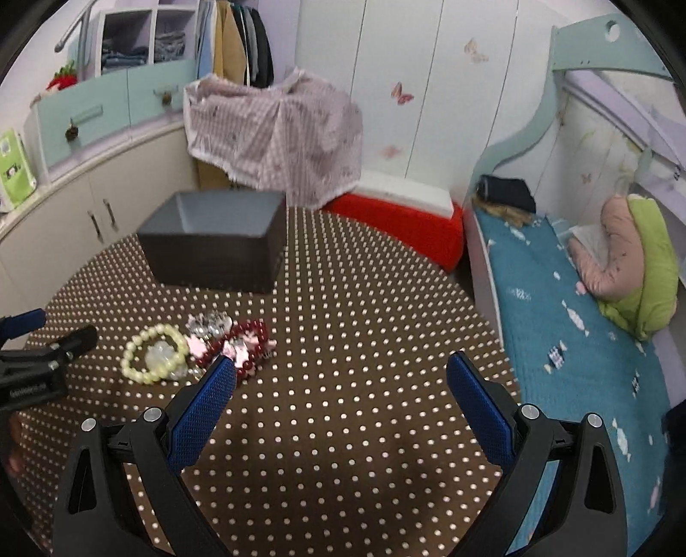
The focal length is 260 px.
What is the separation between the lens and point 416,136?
128.6 centimetres

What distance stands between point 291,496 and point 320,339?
0.435ft

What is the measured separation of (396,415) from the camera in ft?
0.59

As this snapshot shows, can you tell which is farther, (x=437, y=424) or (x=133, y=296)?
(x=133, y=296)

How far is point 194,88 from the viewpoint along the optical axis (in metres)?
0.71

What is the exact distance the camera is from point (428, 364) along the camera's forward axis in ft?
0.71

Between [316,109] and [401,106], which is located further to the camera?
[401,106]

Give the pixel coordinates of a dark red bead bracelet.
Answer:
(253, 338)

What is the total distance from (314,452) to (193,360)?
124 millimetres

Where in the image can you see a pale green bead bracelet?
[142,342]

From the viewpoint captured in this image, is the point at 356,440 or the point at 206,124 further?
the point at 206,124

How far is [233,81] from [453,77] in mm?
1121

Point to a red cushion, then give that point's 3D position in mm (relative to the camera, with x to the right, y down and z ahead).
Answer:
[407, 226], at (353, -298, 1286)

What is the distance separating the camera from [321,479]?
0.14m

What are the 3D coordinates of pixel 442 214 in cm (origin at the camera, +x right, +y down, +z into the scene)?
(52.3, -35.9, 122.6)

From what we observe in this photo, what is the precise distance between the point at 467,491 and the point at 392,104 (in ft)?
5.20

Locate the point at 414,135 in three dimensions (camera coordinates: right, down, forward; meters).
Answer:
(0.434, -0.852, 1.282)

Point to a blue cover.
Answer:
(578, 321)

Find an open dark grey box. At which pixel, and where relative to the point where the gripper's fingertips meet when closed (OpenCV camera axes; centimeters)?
[214, 239], offset (-10.9, -7.7, 8.2)

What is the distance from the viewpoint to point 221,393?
0.321 ft

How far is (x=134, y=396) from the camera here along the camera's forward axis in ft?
0.52

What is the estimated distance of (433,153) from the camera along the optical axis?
4.329 ft
